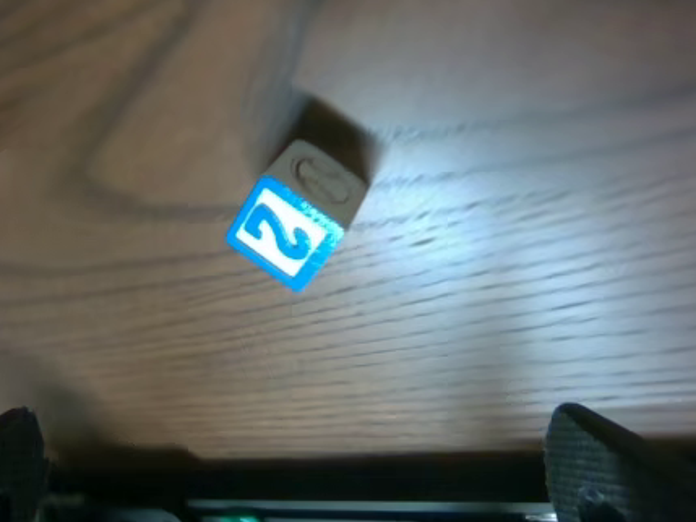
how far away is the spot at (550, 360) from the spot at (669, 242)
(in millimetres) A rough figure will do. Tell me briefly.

The estimated distance from the spot at (550, 360) to the spot at (669, 242) is 55 millimeters.

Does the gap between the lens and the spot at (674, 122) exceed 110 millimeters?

yes

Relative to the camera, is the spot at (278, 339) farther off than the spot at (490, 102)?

yes

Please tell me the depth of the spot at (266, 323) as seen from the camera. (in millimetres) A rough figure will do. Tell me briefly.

The spot at (266, 323) has a depth from the camera of 217 millimeters.

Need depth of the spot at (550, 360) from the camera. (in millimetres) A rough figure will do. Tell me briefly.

In camera coordinates, the spot at (550, 360) has a depth of 192 millimeters.

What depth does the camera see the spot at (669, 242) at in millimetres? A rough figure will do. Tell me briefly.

In this image, the depth of the spot at (669, 242) is roughly 160 millimeters.

